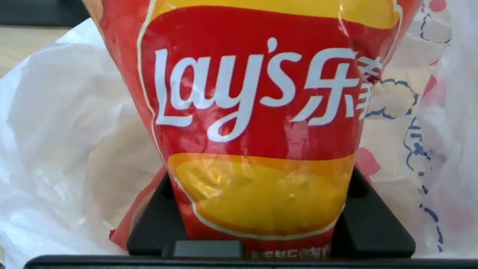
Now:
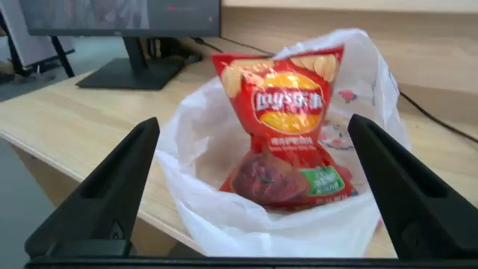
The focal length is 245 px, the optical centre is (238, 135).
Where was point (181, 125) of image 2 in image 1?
[25, 77]
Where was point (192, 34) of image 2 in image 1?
out of view
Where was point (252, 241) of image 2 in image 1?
out of view
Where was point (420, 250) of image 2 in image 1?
on the gripper
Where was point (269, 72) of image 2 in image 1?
out of view
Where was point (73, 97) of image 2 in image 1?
out of view
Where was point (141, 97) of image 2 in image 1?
[57, 35]
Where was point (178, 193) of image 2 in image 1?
out of view
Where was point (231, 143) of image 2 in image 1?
hidden
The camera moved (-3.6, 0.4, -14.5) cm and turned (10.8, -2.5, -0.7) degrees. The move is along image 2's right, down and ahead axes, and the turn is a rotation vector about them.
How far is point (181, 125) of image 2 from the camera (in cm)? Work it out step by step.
In image 1: (25, 77)
Lens distortion: small
With the camera's turn undone = (25, 77) rotated by (-10.8, 2.5, 0.7) degrees = (49, 123)
Shift in x = 49 - 181 = -132 px
Pixels from centre = 49 - 238 = -189 px
Depth = (focal length * move right - pixels from centre * move ahead) / shift = (245 * (-3.6) - (-189) * (-14.5)) / (-132) = (-882 - 2740.5) / (-132) = -3622.5 / (-132) = 27.4 cm
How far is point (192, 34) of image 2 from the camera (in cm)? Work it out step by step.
In image 1: out of view, so can't triangulate
Depth: about 52.9 cm
